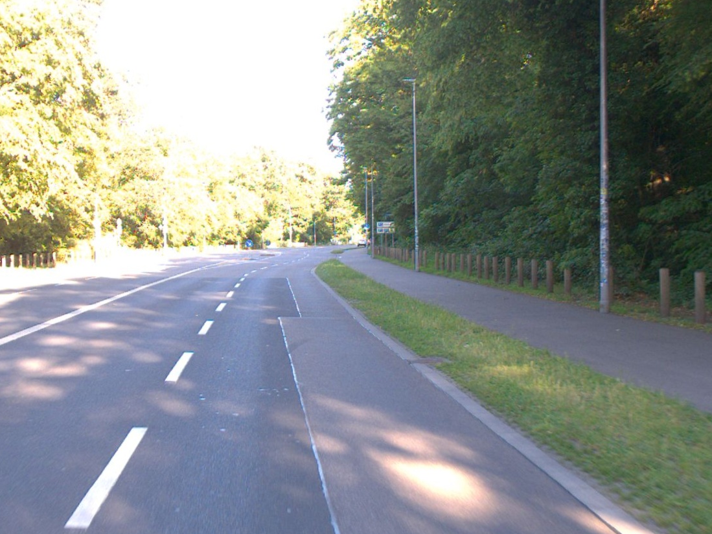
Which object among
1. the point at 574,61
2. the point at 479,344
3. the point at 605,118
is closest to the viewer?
the point at 479,344

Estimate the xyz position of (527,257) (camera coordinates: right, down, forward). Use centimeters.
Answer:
(581, -32, 3617)

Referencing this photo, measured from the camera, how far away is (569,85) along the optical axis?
2545 cm

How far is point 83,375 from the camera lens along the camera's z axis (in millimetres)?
11968

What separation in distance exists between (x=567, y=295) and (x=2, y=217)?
33.0m

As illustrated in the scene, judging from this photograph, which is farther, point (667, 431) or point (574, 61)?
point (574, 61)

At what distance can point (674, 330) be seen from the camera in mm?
17654

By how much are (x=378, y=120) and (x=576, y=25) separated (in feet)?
138

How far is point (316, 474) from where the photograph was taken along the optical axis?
707 centimetres

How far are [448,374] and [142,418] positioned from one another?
4.73 m

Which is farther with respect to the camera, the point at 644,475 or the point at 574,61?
the point at 574,61

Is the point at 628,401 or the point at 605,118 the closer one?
the point at 628,401

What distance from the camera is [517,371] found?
12.5 m

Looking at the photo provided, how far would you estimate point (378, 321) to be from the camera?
20.8 metres

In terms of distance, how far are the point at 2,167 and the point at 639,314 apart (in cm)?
3727

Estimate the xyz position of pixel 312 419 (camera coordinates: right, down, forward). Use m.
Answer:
(-0.39, 1.30, 9.40)

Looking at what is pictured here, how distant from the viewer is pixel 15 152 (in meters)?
46.3

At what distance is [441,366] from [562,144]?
41.8ft

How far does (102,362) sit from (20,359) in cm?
124

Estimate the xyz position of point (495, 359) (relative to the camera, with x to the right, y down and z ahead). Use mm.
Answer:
(1791, 1135, 13791)

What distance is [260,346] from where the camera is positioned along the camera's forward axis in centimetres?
1585

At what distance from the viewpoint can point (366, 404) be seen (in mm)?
10291

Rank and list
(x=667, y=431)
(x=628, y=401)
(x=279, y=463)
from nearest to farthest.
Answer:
(x=279, y=463)
(x=667, y=431)
(x=628, y=401)
